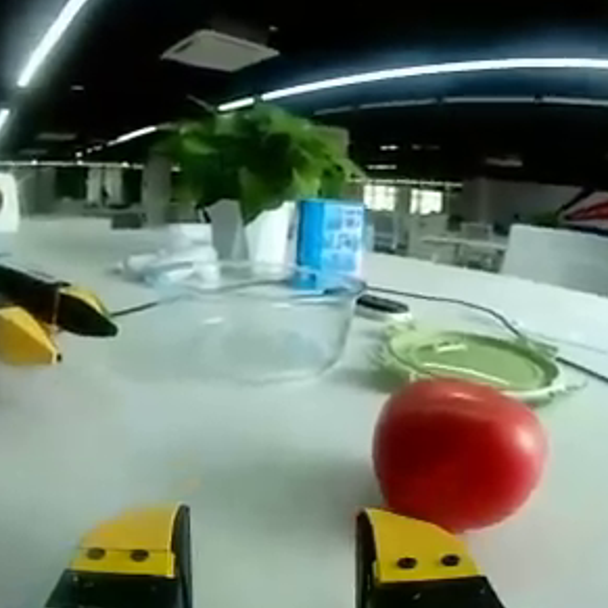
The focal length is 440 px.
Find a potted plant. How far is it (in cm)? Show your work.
Position in the image: (255, 159)
Edge pixels: (205, 210), (320, 127)
Apparent span = sqrt((320 - 205)^2 + (210 - 127)^2) = 142 px
Physical span: about 24.6 cm
Depth = focal length * physical span / apparent span = 440 * 24.6 / 142 = 76.2 cm
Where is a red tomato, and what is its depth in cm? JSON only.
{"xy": [460, 448], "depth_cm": 13.7}
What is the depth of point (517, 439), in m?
0.135
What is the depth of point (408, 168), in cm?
581.2
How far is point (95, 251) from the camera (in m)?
0.960
